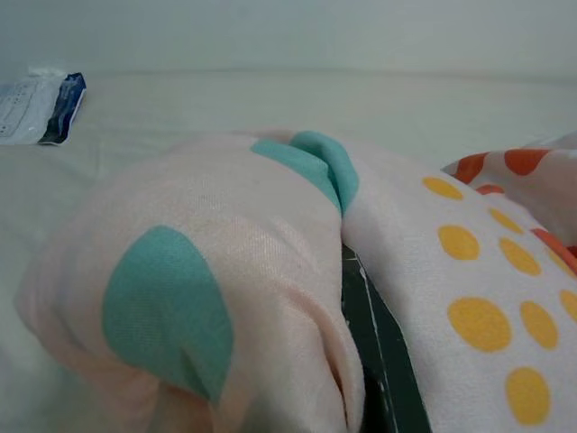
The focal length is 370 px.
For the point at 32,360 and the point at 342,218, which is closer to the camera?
the point at 342,218

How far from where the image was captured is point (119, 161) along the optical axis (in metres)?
0.602

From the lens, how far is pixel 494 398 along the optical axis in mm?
72

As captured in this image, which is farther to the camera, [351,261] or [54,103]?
[54,103]

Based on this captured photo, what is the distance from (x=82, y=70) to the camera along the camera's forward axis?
0.753 m

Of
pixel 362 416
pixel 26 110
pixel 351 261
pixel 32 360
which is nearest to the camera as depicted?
pixel 362 416

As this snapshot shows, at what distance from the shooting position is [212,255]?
2.59 inches

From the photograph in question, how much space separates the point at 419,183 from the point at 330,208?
1.62 inches

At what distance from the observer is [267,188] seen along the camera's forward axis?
0.287ft

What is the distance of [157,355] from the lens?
0.067m

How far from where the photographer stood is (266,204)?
3.15 inches

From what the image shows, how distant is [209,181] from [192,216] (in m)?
0.012

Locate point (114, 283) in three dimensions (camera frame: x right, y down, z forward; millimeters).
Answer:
(-33, 13, 68)

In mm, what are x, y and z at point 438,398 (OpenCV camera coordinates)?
(28, 35, 70)

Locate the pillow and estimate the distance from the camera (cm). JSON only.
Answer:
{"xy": [199, 271], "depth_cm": 6.5}

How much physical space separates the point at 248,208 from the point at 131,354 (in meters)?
0.036

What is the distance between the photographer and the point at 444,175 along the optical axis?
0.142 meters

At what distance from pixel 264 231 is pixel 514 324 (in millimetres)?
63
